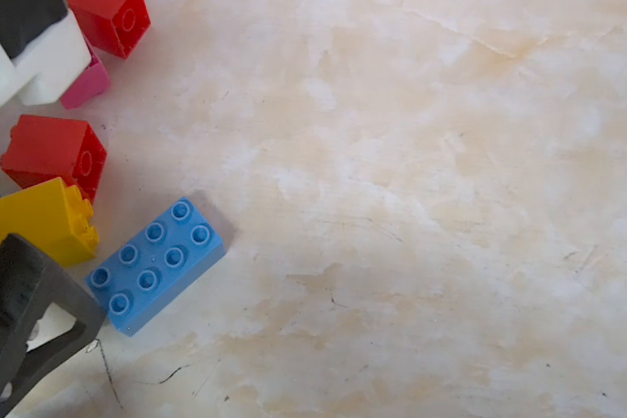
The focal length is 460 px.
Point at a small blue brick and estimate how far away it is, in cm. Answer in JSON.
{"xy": [139, 279], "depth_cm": 21.8}
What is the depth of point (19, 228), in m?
0.23
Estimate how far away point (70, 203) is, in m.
0.23
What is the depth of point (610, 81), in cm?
27.1
